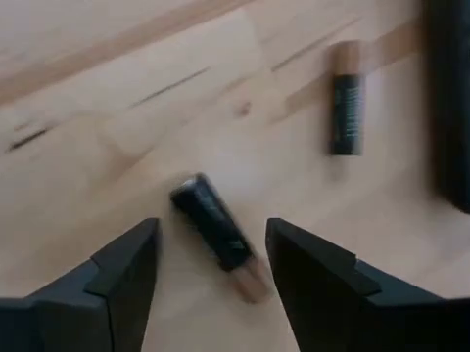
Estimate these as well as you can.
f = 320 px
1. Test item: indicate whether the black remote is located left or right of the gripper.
right
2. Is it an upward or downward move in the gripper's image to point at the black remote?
up
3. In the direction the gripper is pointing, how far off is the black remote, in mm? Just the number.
35
